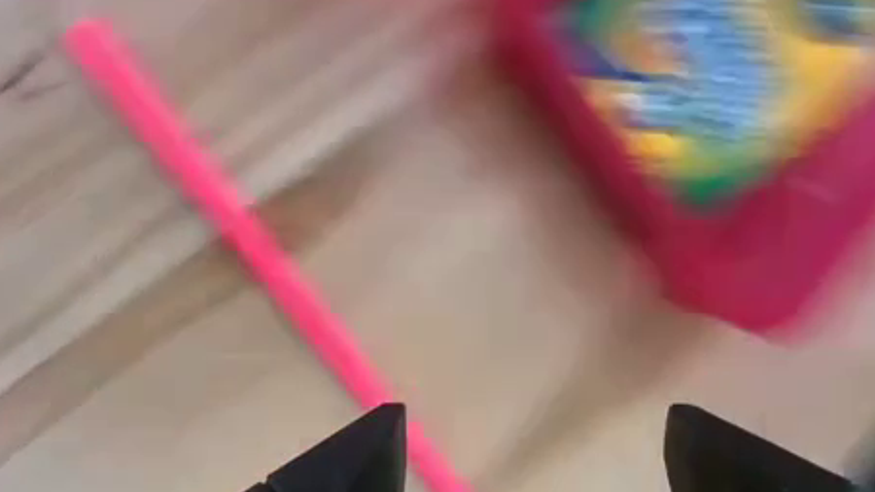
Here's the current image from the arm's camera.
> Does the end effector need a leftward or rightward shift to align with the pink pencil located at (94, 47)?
left
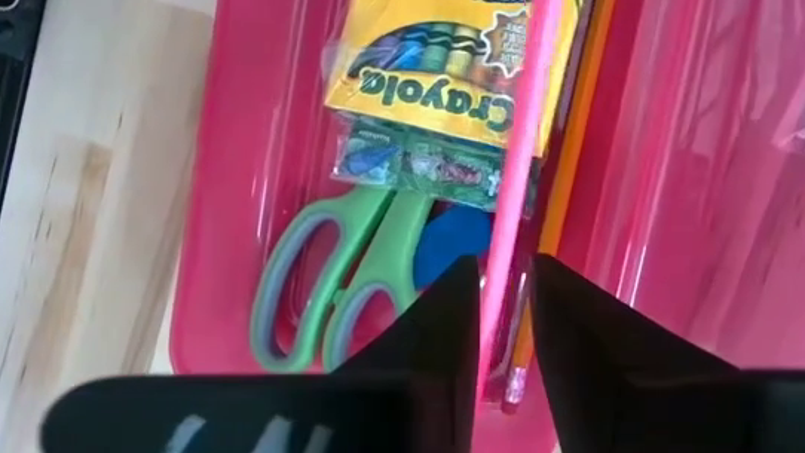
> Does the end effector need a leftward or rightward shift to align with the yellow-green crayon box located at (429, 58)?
left
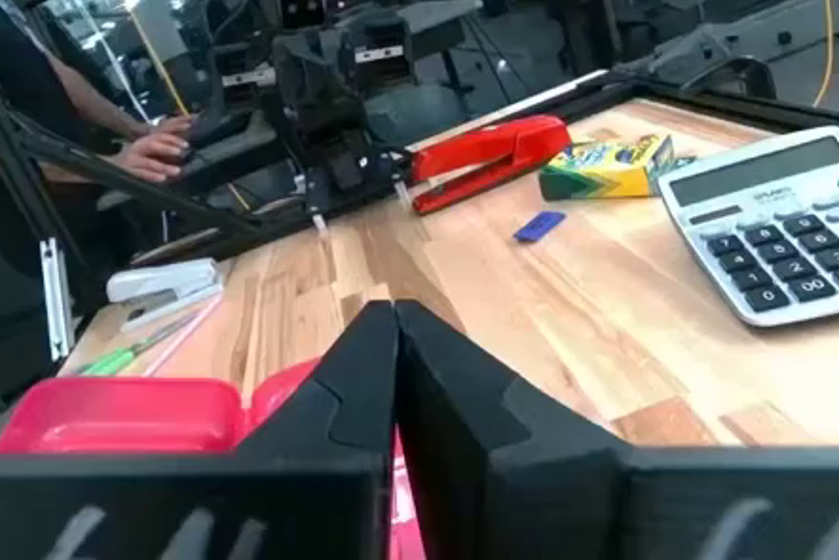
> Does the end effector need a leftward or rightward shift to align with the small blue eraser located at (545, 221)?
right
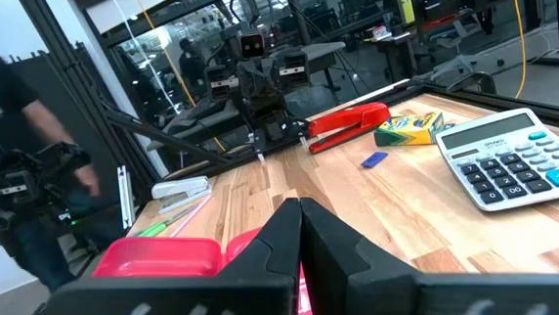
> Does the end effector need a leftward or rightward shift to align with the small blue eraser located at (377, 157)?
right
